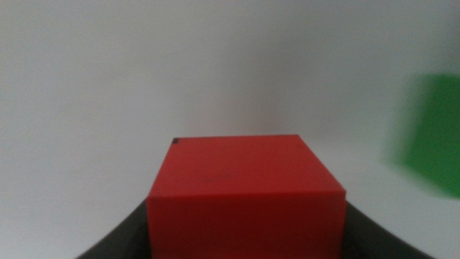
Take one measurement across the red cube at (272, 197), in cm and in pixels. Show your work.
True span ≈ 5.3 cm
Edge pixels: (147, 197), (345, 197)
Span in the image = 345 − 147 = 198 px
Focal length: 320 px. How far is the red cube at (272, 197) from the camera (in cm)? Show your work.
Depth = focal length × true span / span in the image = 320 × 5.3 / 198 = 8.6 cm
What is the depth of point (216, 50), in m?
0.17
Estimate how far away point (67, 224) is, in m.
0.18
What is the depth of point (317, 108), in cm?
17.8
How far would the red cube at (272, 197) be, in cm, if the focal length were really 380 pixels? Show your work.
Depth = focal length × true span / span in the image = 380 × 5.3 / 198 = 10.2 cm
